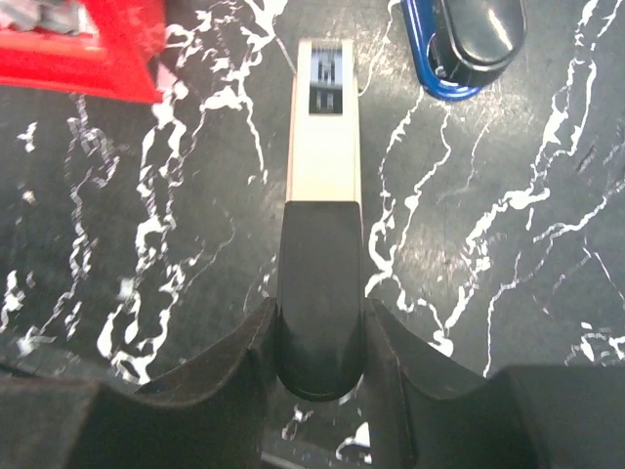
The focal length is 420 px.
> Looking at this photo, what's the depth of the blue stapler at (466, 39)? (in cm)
About 14.7 centimetres
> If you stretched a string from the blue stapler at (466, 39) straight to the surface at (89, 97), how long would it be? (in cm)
About 19.3 centimetres
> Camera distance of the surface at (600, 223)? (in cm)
About 21.8 centimetres
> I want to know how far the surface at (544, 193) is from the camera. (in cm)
About 21.7 centimetres
